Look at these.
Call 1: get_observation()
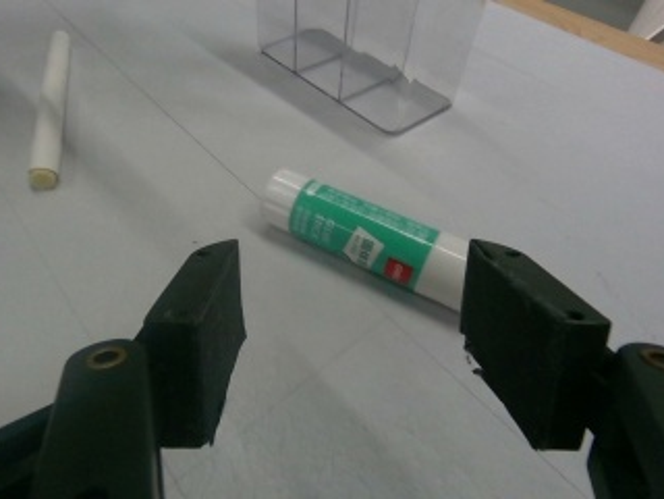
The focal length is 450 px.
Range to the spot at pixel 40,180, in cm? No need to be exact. 20
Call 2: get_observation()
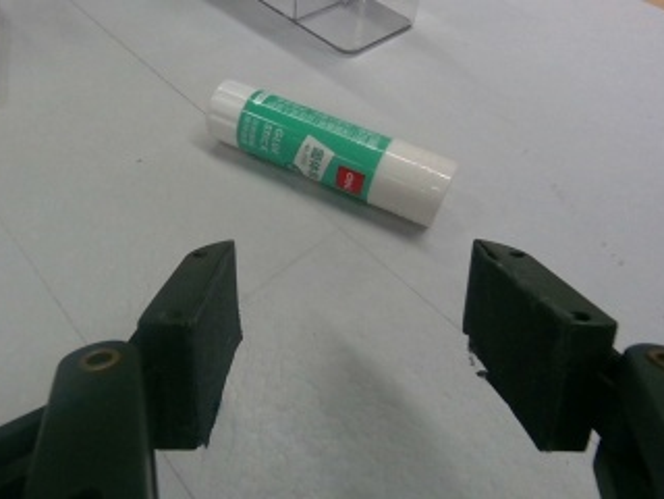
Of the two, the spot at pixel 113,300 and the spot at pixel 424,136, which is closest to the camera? spot at pixel 113,300
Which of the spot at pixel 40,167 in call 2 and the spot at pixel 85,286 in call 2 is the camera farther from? spot at pixel 40,167 in call 2
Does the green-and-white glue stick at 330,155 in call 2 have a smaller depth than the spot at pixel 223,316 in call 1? no
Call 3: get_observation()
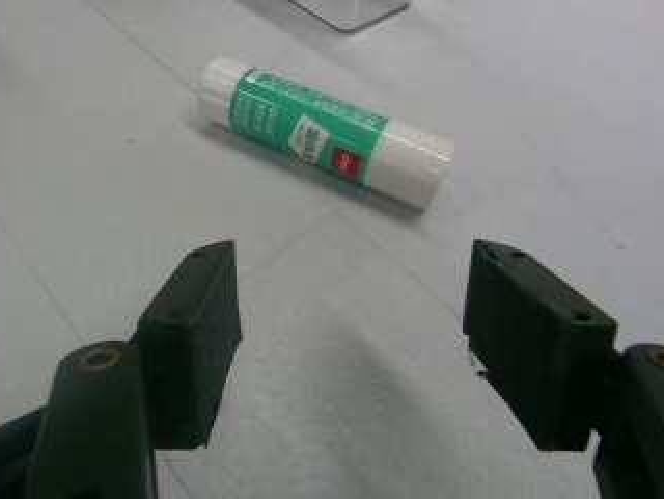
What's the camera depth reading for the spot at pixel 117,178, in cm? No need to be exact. 16
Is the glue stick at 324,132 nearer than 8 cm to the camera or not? no
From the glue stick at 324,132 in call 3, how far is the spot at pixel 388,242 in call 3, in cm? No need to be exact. 5
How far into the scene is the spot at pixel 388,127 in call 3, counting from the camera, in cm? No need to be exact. 16
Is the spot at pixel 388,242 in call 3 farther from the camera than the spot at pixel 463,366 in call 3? yes
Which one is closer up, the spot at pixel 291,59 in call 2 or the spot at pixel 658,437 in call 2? spot at pixel 658,437 in call 2
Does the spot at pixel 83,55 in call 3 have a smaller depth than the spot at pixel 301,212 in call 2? no
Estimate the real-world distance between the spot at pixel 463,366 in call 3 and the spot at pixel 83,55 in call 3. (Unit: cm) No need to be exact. 21
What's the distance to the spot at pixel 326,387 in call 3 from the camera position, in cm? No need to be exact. 13
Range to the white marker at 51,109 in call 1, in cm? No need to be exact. 23
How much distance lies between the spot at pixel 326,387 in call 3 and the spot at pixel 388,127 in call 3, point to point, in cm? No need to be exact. 9
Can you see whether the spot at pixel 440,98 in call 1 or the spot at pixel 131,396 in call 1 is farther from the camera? spot at pixel 440,98 in call 1
